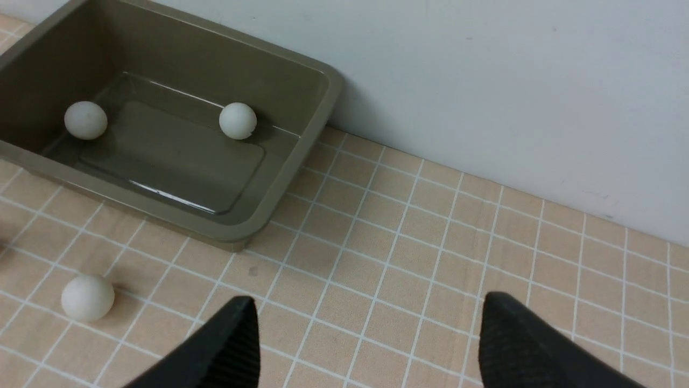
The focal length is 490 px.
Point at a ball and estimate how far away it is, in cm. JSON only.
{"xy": [84, 115], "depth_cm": 50.1}
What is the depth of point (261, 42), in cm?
51.6
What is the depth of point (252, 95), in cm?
55.3
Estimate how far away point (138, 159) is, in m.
0.522
